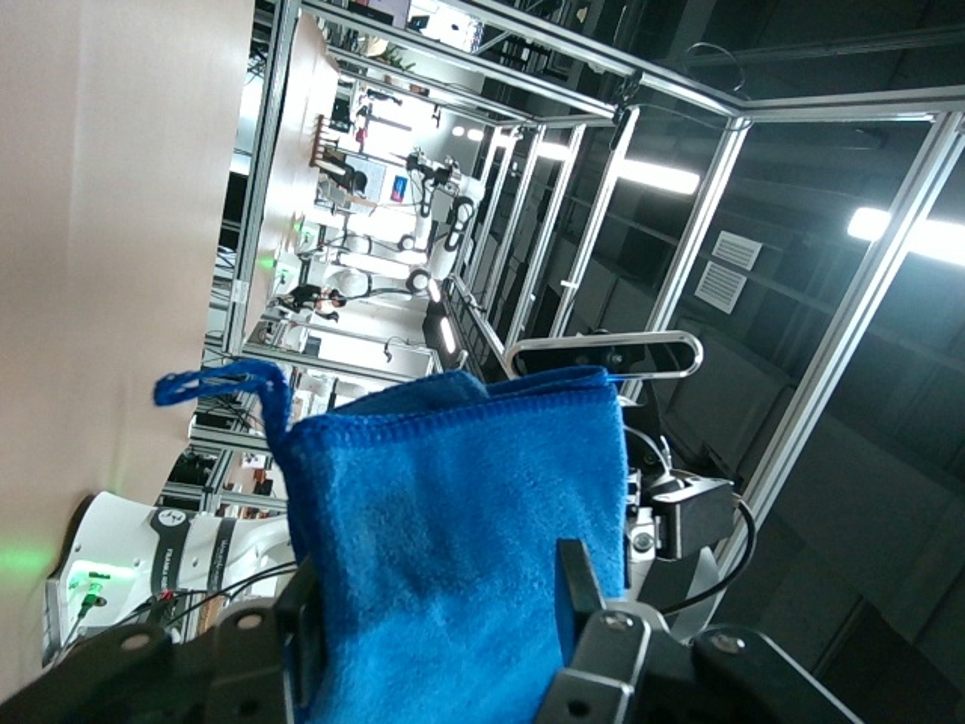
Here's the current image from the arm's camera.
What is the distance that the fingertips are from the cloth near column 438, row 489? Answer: About 4 cm
